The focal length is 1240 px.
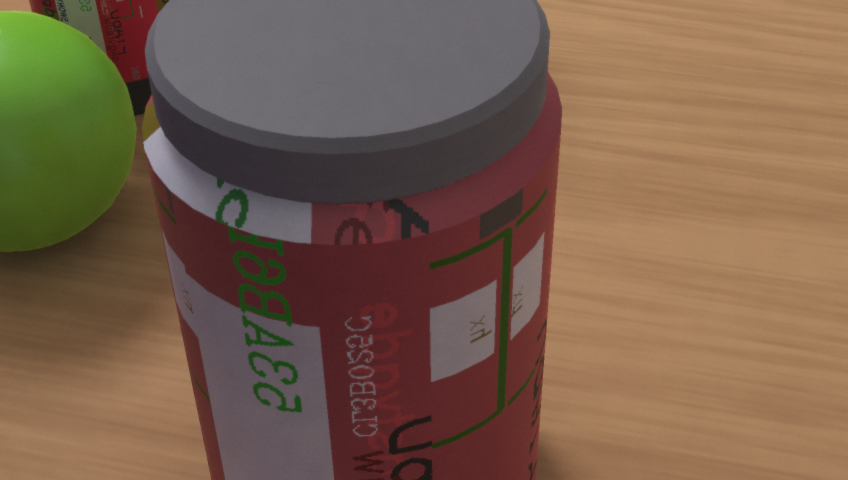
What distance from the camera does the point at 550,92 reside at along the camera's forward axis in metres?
0.255

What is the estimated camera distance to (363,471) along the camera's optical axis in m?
0.267

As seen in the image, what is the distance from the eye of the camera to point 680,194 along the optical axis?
42.2 centimetres

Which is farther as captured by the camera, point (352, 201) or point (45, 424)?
point (45, 424)

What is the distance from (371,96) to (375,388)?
2.42 inches

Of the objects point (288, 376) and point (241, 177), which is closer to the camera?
point (241, 177)

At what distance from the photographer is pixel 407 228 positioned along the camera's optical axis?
0.738 ft

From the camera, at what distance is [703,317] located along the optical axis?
37.8 cm

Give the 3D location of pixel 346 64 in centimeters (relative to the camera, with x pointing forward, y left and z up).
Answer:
(23.2, 1.5, 3.3)

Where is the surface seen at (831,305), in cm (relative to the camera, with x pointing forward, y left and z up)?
(38.1, -12.5, -2.0)

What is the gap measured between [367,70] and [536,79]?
32 mm

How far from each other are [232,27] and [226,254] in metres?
0.045

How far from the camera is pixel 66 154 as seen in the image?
1.203 feet

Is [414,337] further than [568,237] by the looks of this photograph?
No

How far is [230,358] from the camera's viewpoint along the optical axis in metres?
0.256

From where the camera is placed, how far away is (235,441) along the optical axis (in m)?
0.276

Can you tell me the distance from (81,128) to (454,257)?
6.99 inches
